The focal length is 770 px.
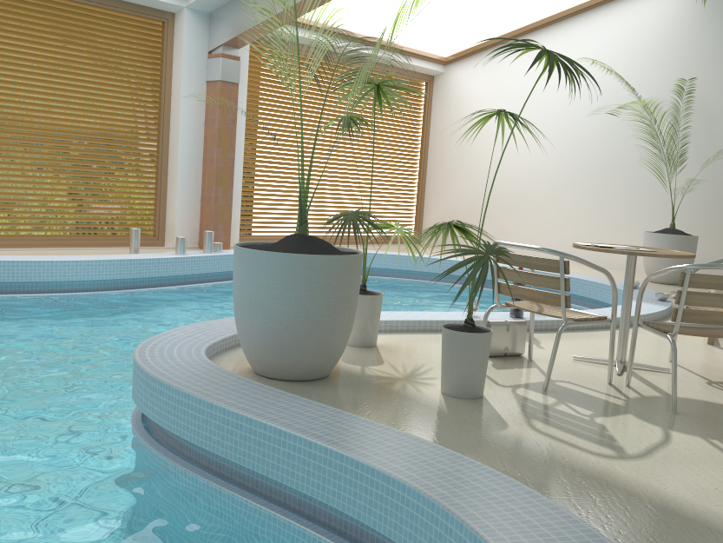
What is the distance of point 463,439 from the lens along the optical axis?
311 cm

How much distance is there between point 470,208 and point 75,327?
8.49m

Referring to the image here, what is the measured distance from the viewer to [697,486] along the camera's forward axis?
276 centimetres

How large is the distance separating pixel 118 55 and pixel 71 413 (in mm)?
6895

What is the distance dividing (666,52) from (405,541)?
10.2 m

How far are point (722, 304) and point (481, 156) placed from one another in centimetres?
950

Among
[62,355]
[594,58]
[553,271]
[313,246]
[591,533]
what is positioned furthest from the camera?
[594,58]

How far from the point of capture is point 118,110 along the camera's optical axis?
9.71 metres

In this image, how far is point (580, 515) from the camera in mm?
2439

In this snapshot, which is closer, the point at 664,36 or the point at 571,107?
the point at 664,36

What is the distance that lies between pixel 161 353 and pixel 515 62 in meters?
10.1

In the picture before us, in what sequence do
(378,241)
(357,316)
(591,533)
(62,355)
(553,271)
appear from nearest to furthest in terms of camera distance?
(591,533)
(553,271)
(357,316)
(62,355)
(378,241)

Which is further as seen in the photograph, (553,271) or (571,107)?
(571,107)

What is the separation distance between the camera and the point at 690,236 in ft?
31.8

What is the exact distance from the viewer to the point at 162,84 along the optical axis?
9.82 m

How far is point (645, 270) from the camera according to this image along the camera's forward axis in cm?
1008

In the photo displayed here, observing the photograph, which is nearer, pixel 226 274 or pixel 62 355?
pixel 62 355

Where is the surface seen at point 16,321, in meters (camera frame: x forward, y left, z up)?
(6.02, 2.71, -0.39)

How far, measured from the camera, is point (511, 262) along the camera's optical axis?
14.0ft

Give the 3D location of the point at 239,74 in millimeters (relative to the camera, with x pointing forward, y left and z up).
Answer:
(10007, 1586, 2572)

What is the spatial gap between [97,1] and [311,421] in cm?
775

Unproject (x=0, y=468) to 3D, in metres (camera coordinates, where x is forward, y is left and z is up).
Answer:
(3.12, 1.47, -0.80)

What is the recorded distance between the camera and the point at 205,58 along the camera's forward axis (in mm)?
9949
